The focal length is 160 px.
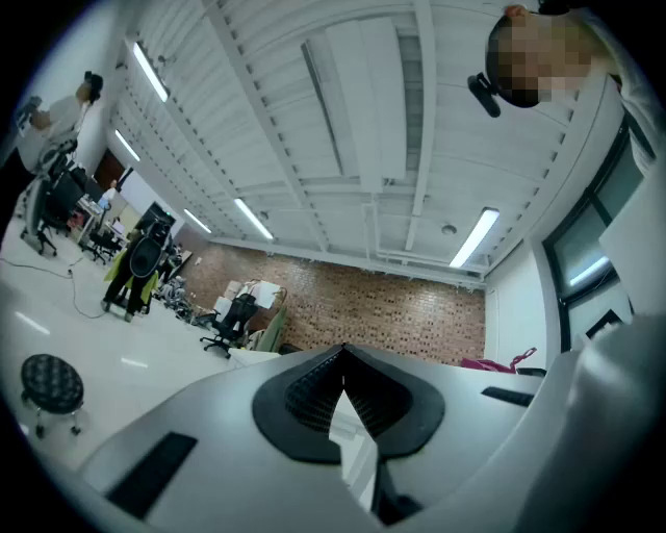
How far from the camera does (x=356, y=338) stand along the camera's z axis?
2550mm

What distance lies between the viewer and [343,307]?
9.460 ft

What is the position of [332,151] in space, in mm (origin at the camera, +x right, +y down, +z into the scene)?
(-86, -1439, 1708)

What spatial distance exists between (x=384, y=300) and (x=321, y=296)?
1.241 m

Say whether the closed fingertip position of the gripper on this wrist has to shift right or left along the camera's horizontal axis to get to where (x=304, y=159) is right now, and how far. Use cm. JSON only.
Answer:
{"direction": "left", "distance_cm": 49.4}

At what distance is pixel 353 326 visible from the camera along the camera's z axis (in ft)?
8.758

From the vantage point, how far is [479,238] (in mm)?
1515

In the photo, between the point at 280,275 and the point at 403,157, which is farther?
the point at 280,275

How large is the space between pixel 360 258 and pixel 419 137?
7.897ft

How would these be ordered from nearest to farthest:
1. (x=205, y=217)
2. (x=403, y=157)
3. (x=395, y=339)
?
(x=403, y=157) < (x=395, y=339) < (x=205, y=217)

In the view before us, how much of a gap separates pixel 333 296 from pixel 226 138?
3381 millimetres

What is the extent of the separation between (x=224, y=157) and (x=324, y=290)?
3213mm

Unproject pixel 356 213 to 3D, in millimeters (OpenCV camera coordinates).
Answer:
(290, -886, 2573)

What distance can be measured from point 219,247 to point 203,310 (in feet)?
9.373

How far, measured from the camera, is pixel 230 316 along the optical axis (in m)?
2.211

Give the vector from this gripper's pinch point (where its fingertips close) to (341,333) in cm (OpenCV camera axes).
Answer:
(3.7, 114.7, 253.9)

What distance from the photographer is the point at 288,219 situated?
10.584ft

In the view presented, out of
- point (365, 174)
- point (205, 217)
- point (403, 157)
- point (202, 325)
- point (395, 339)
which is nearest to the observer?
point (403, 157)

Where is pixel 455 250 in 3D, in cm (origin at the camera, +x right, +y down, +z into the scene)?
(206.4, -28.0, 241.8)

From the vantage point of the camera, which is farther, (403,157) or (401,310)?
(401,310)

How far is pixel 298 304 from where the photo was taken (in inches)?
122.95

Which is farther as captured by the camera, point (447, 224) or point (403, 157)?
point (447, 224)

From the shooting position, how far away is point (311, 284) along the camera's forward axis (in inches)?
129.37

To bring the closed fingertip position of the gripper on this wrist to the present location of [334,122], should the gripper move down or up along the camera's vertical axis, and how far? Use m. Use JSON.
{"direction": "up", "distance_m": 1.397}

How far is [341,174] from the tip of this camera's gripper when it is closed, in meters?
1.922

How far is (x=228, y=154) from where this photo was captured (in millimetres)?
2044

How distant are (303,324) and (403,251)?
234.1cm
